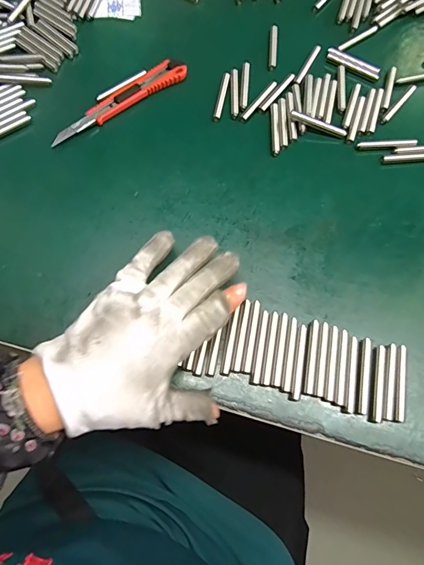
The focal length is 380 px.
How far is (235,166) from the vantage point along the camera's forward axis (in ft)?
1.179

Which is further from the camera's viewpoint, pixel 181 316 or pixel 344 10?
pixel 344 10

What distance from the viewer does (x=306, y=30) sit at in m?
0.420

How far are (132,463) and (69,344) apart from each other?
238mm

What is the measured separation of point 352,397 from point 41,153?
35.0 cm

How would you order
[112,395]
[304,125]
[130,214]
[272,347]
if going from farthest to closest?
[304,125] → [130,214] → [272,347] → [112,395]

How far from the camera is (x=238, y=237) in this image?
33.3 cm

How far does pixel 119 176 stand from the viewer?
35.3cm

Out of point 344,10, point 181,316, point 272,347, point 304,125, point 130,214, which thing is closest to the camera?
point 181,316

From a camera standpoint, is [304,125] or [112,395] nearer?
[112,395]

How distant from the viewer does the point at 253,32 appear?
41.6 centimetres

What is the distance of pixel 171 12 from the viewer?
1.407 feet

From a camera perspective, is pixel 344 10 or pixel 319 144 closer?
pixel 319 144

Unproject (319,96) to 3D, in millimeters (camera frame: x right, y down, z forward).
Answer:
(111, -191, 385)

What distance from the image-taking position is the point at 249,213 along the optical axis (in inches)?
13.49

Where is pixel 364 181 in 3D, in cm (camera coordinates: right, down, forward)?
(14.6, -9.7, 36.0)

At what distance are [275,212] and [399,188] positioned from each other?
0.124 m

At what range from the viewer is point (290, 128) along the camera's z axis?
1.214ft

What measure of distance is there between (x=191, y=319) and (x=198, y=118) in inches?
8.64

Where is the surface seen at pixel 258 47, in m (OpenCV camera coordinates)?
(0.050, -0.255, 0.407)

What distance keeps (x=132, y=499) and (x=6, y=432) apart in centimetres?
20.8

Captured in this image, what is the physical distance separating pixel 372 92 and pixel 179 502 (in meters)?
0.479

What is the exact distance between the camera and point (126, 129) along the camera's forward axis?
1.208ft
